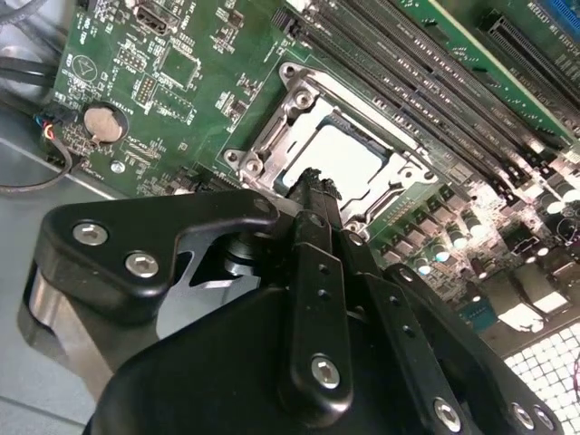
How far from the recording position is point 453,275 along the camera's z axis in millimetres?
240

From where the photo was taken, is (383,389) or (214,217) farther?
(214,217)

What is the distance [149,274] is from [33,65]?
0.19 metres

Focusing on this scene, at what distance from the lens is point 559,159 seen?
178 millimetres

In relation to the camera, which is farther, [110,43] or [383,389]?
[110,43]

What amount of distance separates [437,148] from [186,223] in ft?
0.49

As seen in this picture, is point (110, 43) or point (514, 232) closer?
point (110, 43)

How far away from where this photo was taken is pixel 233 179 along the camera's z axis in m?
0.21

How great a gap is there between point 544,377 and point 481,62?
0.18 metres

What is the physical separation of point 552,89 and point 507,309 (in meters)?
0.13

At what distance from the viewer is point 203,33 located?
0.541 ft

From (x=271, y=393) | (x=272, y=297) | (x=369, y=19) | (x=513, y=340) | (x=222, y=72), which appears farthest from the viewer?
(x=513, y=340)

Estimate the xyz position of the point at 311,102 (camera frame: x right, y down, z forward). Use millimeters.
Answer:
(11, -54, 172)

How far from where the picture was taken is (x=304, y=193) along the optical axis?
147 mm

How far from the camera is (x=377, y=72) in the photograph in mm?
167

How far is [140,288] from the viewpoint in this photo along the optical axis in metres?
0.07

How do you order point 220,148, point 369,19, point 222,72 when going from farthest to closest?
point 220,148 → point 222,72 → point 369,19

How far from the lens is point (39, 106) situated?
0.21m

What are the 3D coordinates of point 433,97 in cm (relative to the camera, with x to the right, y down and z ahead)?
(7.0, -5.7, 17.1)

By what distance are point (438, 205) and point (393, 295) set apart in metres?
0.13

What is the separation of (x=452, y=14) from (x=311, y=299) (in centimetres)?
14.5

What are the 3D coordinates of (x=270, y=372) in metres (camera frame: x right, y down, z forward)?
(-0.003, 0.029, 0.066)

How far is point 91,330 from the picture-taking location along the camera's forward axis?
0.07 m
